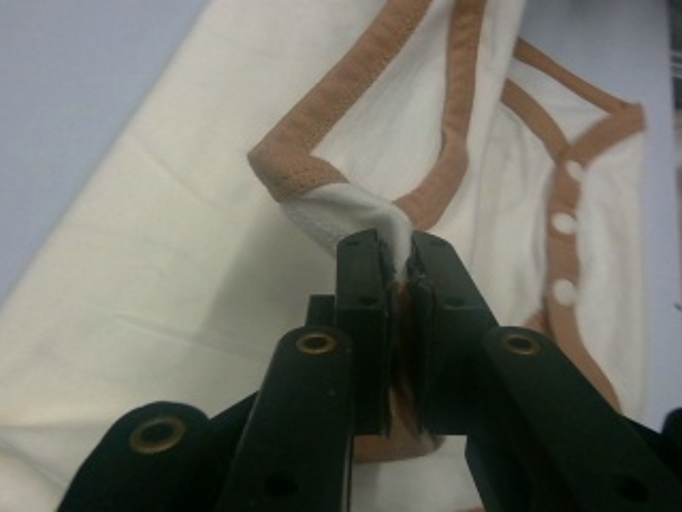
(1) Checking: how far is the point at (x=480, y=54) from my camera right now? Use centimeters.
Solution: 16.7 cm
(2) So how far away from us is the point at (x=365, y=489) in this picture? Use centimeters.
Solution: 13.4 cm
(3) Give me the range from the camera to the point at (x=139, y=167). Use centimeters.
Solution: 20.0 cm
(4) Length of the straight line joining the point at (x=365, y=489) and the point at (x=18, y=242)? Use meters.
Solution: 0.162 m
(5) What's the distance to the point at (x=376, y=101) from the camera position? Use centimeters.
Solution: 13.8 cm
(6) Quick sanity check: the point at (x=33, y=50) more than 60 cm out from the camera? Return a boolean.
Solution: false
